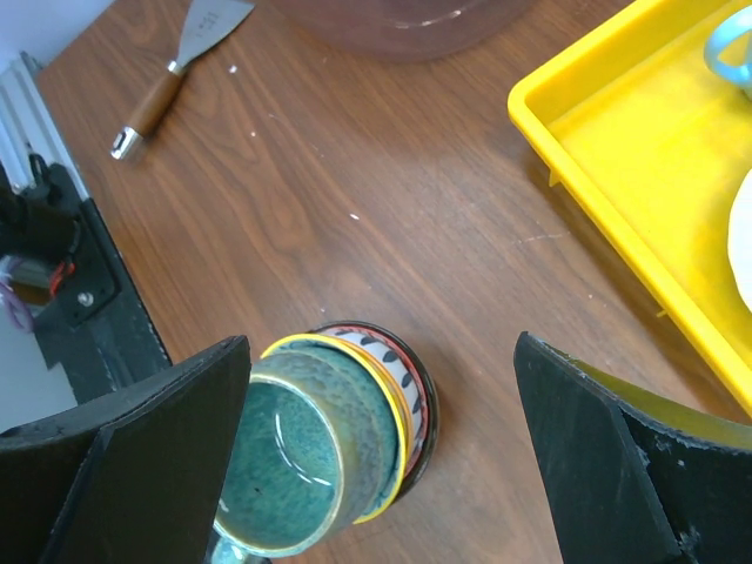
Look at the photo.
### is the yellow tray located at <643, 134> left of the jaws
no

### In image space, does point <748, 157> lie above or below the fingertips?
In the picture, point <748, 157> is above the fingertips.

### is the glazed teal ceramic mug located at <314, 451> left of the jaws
yes

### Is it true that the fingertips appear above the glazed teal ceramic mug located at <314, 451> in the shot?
Yes.

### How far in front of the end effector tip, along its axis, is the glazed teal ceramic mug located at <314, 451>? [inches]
Around 1.2in forward.

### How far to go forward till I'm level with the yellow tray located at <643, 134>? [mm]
Approx. 237mm.

